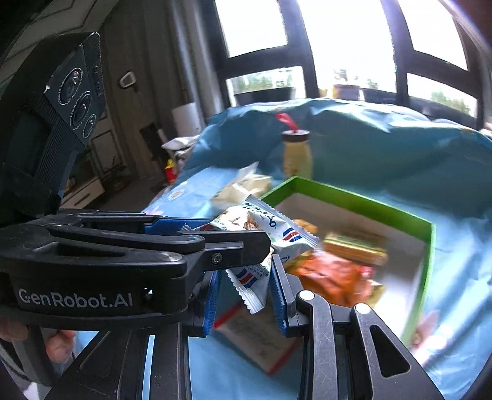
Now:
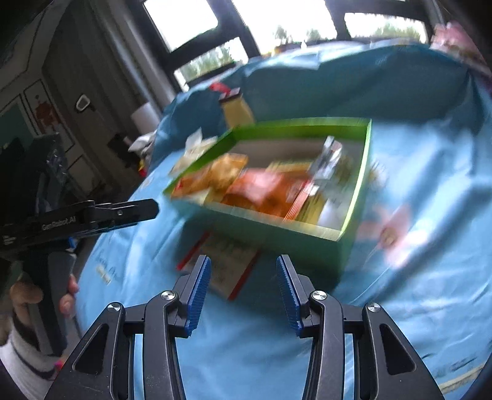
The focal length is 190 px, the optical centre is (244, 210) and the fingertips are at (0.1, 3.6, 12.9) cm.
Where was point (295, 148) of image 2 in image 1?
[357, 223]
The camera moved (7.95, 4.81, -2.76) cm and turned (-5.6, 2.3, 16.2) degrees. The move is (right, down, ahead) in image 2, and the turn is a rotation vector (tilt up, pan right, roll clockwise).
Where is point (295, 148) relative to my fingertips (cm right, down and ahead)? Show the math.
Same point in image 1: (357, 223)
Lens distortion: too large to triangulate
Depth by eye ~ 30.8 cm
Right of the camera ~ 8.9 cm
Down from the camera ~ -10.8 cm
Offset = (right, down, depth) - fingertips = (8.9, -10.8, 30.8) - (0.1, 3.6, 12.9) = (8.8, -14.4, 17.9) cm
Between the fingers? no
